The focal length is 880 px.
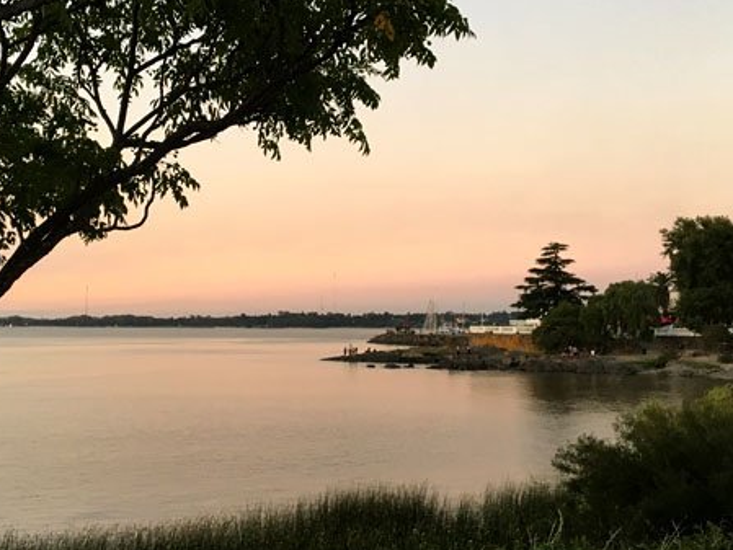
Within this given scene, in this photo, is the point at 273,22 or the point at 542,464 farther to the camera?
the point at 542,464

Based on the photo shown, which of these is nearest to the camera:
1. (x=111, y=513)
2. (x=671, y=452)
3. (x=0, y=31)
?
(x=0, y=31)

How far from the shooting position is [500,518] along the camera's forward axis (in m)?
16.1

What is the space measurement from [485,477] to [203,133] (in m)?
23.6

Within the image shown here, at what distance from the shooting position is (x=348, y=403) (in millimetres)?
59776

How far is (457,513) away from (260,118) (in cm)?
1144

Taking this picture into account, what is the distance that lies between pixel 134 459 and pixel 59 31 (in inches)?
1105

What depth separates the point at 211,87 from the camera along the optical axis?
7.95 metres

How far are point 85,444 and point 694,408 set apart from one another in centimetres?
2986

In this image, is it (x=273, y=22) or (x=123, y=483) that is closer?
(x=273, y=22)

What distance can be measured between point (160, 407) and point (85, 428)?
12.1 metres

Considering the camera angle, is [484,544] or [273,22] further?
[484,544]

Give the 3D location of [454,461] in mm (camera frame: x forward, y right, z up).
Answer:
(33566, 3155, -6821)

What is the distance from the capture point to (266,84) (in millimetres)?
7407

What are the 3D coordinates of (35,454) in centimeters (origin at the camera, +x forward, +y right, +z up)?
(3441, -1325, -720)

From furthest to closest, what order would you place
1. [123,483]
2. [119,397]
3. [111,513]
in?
[119,397] > [123,483] > [111,513]

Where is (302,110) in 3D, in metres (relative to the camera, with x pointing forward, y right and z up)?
(8.11, -0.60, 1.54)

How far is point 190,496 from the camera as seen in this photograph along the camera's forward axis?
25.6m

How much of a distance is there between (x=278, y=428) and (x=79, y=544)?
30.9m

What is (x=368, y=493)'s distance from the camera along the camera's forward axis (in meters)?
18.4

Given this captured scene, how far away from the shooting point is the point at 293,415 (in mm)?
51664

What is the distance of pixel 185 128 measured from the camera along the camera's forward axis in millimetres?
7484

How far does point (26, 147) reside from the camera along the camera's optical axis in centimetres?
693
